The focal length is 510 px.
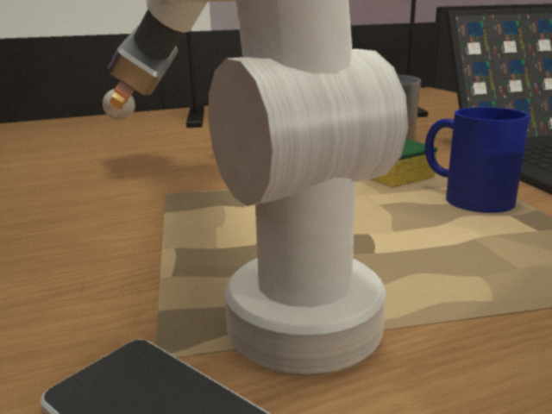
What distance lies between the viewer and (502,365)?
305 millimetres

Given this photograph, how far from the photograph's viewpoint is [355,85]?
0.266m

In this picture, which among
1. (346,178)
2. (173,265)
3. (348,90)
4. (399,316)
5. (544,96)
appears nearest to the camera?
(348,90)

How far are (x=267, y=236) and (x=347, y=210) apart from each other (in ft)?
0.160

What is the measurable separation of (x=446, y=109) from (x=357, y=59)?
84.0 centimetres

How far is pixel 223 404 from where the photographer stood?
0.269m

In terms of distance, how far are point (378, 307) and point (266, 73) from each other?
0.154 m

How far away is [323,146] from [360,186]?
0.363 meters

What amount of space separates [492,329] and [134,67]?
0.488 m

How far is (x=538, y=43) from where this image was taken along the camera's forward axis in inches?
29.61

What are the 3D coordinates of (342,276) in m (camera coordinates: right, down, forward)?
(0.040, 0.042, 0.307)

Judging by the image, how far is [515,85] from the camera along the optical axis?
73.9 centimetres

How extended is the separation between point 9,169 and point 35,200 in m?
0.163

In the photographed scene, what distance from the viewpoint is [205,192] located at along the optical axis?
60.5 centimetres

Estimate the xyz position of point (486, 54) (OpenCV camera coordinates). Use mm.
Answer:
(303, -220, 733)

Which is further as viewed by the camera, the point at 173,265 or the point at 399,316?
the point at 173,265

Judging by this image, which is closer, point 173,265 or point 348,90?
point 348,90

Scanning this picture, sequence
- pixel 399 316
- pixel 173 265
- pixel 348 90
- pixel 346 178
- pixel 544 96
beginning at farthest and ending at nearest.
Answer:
pixel 544 96 → pixel 173 265 → pixel 399 316 → pixel 346 178 → pixel 348 90

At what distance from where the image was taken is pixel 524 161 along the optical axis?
0.653 m

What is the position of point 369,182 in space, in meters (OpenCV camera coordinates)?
(0.115, -0.030, 0.626)

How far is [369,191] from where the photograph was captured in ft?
1.957

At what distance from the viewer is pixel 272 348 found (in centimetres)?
29.3

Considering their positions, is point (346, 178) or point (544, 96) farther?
point (544, 96)
